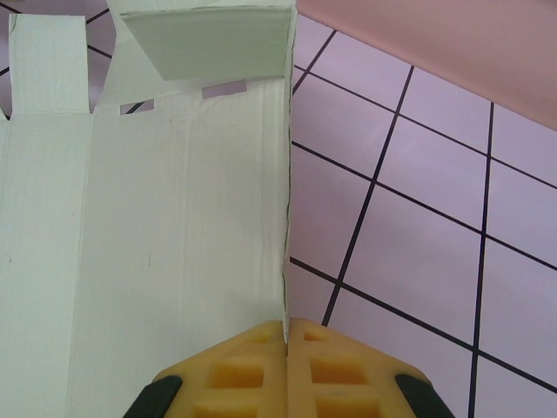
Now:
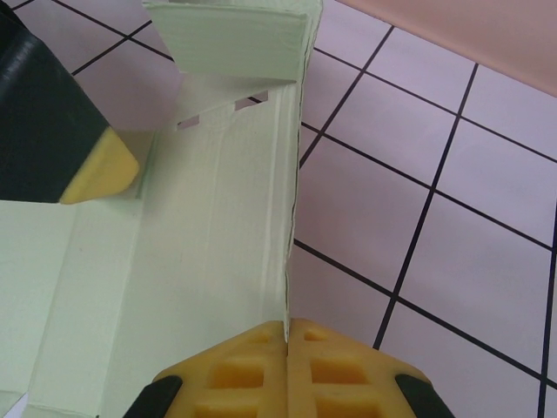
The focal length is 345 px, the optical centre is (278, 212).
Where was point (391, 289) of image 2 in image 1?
[335, 276]
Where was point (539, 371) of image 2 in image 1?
[471, 343]
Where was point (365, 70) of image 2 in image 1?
[309, 71]
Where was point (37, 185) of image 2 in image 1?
moved
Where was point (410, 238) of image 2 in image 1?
[353, 227]
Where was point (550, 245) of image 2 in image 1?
[480, 229]
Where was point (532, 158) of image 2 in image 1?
[463, 152]
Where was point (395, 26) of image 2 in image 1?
[337, 30]
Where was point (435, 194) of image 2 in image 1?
[376, 186]
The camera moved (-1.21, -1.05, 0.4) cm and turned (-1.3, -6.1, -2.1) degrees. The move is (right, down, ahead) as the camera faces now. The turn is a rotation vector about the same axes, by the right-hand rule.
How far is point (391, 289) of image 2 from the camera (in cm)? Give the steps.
In image 1: (335, 276)
Lens distortion: small
Without the rotation = (335, 276) rotated by (1.3, 6.1, 2.1) degrees = (371, 272)
Disparity in x = 371 - 391 = -20 px
Pixels from centre = 371 - 278 = 93 px
Depth = (focal length * move right - pixels from centre * move ahead) / disparity = (345 * (-1.21) - 93 * 0.4) / (-20) = (-417.45 - 37.2) / (-20) = -454.65 / (-20) = 22.7 cm
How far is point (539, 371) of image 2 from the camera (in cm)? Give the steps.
In image 1: (471, 343)
Lens distortion: small
Without the rotation = (471, 343) rotated by (1.3, 6.1, 2.1) degrees = (515, 351)
Disparity in x = 515 - 539 = -24 px
Pixels from centre = 515 - 278 = 237 px
Depth = (focal length * move right - pixels from centre * move ahead) / disparity = (345 * (-1.21) - 237 * 0.4) / (-24) = (-417.45 - 94.8) / (-24) = -512.25 / (-24) = 21.3 cm
